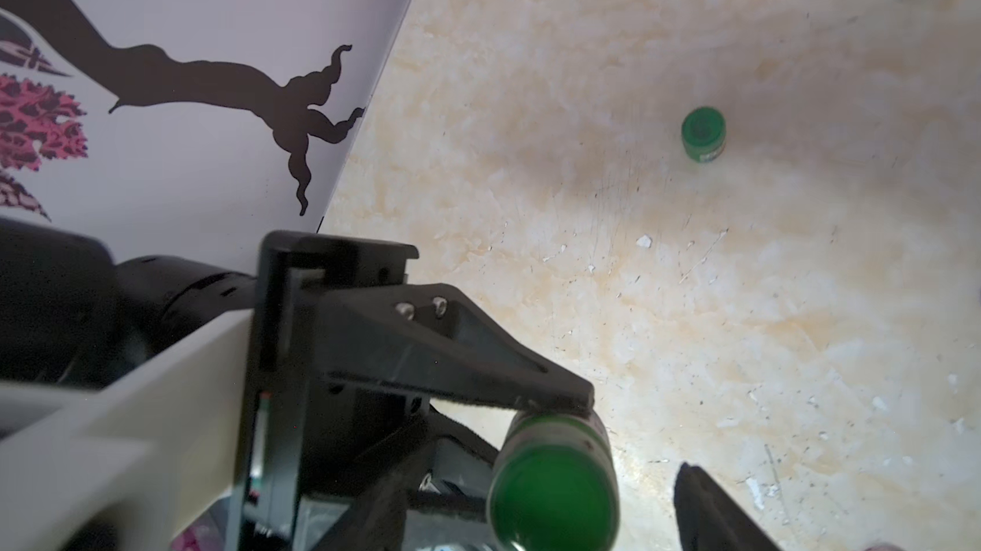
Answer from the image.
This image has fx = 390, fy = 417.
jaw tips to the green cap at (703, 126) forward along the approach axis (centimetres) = 26.8
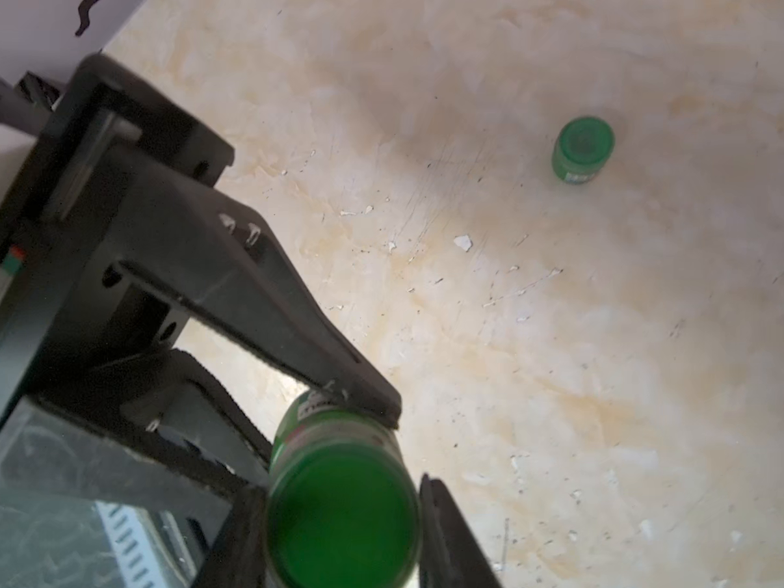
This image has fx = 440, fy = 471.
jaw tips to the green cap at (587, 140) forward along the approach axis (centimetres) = 22.6
